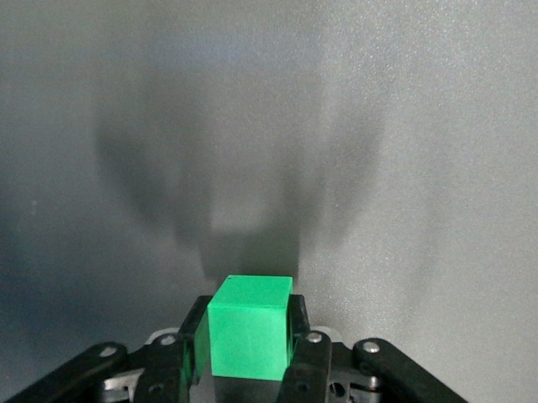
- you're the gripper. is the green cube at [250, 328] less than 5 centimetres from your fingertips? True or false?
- True.
